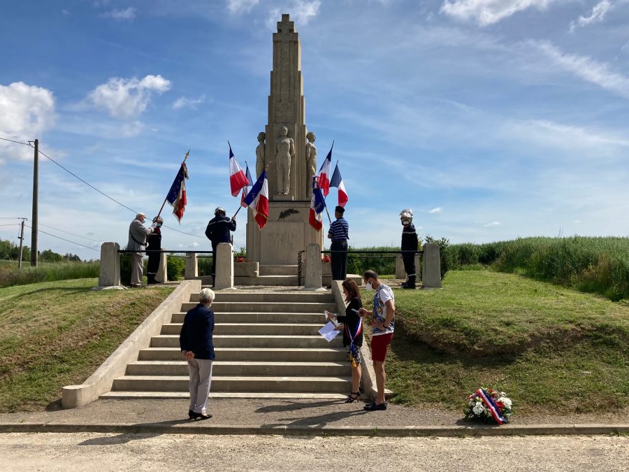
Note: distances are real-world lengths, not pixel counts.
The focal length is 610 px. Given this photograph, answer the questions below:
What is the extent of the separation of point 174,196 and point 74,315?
546 centimetres

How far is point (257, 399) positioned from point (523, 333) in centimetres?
440

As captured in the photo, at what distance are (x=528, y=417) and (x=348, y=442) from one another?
2602mm

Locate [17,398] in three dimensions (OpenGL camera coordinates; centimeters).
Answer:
(-443, -242, -917)

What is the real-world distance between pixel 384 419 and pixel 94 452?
3.54 metres

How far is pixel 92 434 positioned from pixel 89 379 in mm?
1932

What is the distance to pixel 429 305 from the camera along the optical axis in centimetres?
1151

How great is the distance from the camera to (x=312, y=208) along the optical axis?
16.7m

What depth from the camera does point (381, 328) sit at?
26.6ft

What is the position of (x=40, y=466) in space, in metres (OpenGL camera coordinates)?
(-2.85, -2.39, -6.38)

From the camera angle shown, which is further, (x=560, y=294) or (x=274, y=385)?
(x=560, y=294)

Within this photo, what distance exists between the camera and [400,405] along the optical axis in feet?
28.4

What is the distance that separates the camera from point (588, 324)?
1016cm

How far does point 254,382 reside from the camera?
9649mm

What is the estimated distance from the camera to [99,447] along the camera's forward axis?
6994mm

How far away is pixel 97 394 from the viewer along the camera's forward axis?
9320 mm

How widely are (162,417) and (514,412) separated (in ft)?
15.5

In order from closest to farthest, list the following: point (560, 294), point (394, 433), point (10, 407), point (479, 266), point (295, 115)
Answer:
point (394, 433), point (10, 407), point (560, 294), point (295, 115), point (479, 266)

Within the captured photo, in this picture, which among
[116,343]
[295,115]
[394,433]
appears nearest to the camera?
[394,433]

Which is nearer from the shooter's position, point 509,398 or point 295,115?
point 509,398

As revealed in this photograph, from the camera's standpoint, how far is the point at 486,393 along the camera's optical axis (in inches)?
310

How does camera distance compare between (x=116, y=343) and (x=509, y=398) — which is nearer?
(x=509, y=398)

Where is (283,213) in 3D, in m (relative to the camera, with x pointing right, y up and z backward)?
(-0.93, 0.67, -18.25)
